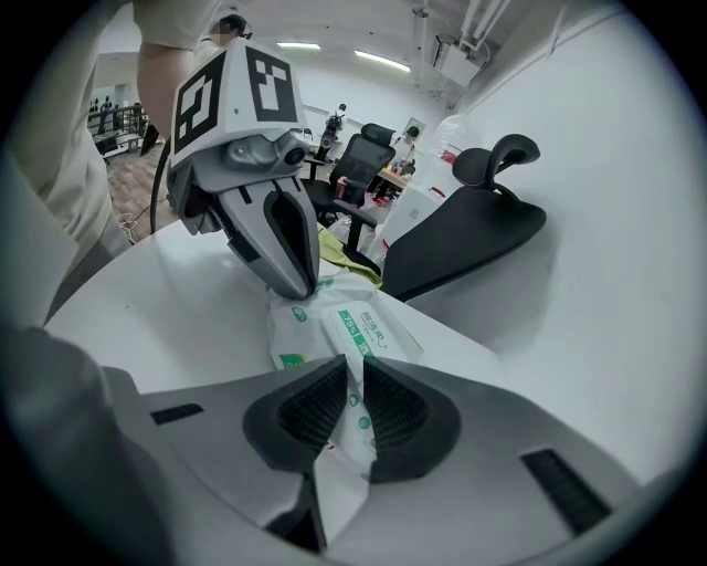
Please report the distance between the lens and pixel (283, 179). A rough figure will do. 13 centimetres.
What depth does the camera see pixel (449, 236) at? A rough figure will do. It's 43 centimetres away.
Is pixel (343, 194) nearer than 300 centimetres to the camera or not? yes
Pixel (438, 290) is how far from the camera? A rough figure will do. About 61 centimetres from the camera.
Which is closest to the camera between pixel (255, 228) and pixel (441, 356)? It's pixel (255, 228).
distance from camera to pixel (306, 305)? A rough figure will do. It's roughly 14 centimetres from the lens.
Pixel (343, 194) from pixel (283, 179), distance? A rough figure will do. They're about 145 centimetres apart.
